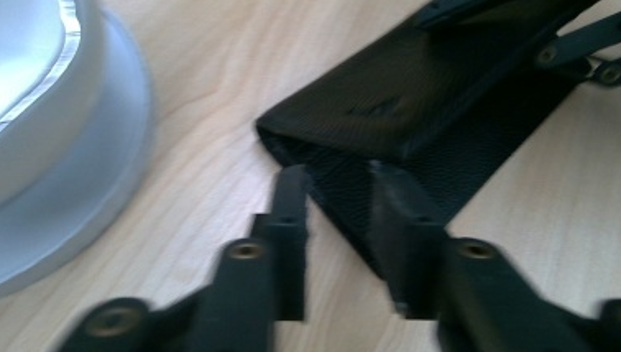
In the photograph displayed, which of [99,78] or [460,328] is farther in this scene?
[99,78]

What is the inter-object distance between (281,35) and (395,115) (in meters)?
0.12

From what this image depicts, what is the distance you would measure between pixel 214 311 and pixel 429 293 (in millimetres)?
49

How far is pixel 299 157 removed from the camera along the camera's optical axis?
0.567ft

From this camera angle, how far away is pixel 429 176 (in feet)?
0.60

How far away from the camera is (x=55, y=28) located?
0.511ft

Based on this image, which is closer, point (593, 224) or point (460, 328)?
point (460, 328)

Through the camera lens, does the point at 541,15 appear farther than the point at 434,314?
Yes

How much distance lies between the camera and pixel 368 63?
0.18m

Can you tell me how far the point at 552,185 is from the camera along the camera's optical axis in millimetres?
198

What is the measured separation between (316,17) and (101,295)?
0.612 feet

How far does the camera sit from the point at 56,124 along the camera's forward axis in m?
0.11

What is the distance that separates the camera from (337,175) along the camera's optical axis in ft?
0.57

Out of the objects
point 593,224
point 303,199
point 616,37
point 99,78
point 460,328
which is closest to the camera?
point 460,328

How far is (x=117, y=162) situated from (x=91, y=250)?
0.04 meters

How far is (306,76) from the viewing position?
0.657 ft

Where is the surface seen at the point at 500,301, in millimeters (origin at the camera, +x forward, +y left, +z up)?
(59, -31, -21)

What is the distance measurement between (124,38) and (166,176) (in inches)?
2.96

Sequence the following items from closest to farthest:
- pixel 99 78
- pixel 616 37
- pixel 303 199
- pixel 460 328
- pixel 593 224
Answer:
pixel 460 328 → pixel 303 199 → pixel 99 78 → pixel 616 37 → pixel 593 224

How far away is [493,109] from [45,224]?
8.98 inches

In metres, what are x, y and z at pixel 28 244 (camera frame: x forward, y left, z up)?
(0.139, 0.112, -0.027)

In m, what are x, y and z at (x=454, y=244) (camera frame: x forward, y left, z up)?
(0.075, -0.030, -0.014)

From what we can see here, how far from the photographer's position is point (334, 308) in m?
0.16
